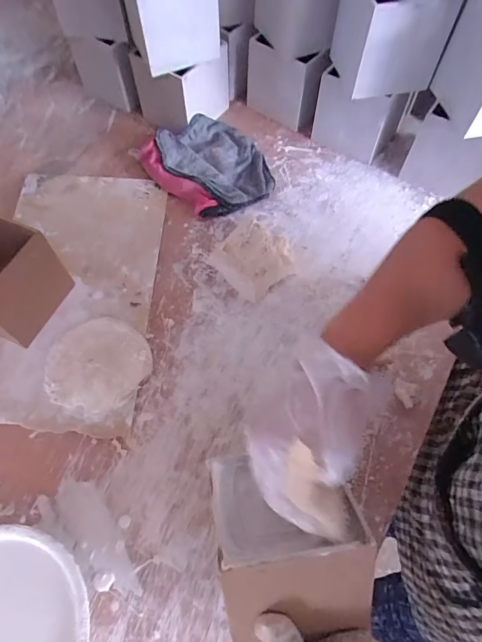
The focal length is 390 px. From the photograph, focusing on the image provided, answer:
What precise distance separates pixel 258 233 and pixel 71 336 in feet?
0.927

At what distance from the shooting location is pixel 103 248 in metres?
0.569

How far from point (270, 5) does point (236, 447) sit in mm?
714

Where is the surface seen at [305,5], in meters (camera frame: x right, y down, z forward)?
(0.094, -0.462, 0.608)

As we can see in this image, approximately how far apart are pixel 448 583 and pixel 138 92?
0.851 metres

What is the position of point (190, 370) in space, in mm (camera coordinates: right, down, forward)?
(-63, 63, 485)

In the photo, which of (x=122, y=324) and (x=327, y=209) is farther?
(x=327, y=209)

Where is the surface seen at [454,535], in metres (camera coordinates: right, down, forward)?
(0.193, 0.195, 0.352)

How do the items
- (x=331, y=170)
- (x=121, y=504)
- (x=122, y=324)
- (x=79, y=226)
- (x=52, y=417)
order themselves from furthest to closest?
(x=331, y=170) → (x=79, y=226) → (x=122, y=324) → (x=52, y=417) → (x=121, y=504)

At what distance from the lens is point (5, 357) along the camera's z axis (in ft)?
1.597

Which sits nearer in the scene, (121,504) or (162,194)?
(121,504)

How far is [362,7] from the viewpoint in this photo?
51.4 cm

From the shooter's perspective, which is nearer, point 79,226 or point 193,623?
point 193,623

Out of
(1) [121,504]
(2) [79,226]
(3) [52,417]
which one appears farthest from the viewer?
(2) [79,226]

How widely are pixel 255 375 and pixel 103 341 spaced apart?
0.623 ft

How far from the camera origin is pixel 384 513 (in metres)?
0.410

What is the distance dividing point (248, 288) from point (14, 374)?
1.043 feet

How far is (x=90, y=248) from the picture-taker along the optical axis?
571mm

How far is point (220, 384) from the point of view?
18.57 inches

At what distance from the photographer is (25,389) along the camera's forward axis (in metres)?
0.466

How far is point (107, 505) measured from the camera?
1.337ft

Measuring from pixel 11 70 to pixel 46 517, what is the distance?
2.619 ft

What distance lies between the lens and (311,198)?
0.633 metres
